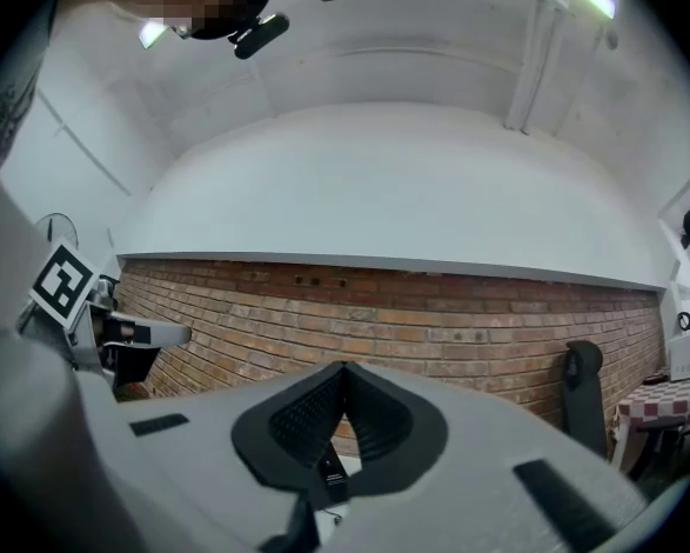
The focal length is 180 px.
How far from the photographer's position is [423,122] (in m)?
0.918

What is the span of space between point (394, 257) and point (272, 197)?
0.645 m

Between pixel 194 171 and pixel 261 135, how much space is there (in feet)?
2.377

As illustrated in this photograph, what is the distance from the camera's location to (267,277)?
2.556 feet

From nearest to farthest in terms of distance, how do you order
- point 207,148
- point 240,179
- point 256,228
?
point 256,228
point 240,179
point 207,148

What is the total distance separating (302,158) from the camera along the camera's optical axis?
0.885m

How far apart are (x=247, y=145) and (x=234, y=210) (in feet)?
2.669

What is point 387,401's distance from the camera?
69mm

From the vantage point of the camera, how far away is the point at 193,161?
4.339 feet

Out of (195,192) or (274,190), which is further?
(195,192)

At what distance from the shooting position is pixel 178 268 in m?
0.926

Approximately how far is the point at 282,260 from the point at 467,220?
745 mm

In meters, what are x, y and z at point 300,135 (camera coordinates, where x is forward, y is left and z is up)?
(1.023, 0.308, 0.977)

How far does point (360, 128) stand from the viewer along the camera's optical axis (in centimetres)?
95.3

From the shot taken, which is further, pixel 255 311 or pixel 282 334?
pixel 255 311

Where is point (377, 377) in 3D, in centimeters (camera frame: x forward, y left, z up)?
(8.6, -1.8, -5.4)

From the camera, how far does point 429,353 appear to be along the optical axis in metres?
0.545

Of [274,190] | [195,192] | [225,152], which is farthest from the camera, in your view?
[225,152]

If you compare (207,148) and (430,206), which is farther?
(207,148)

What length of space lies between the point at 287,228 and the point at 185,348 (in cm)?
81.2

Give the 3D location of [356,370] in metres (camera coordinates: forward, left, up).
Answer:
(0.095, -0.007, -0.054)

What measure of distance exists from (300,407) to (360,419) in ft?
0.141

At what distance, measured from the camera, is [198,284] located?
83.8cm
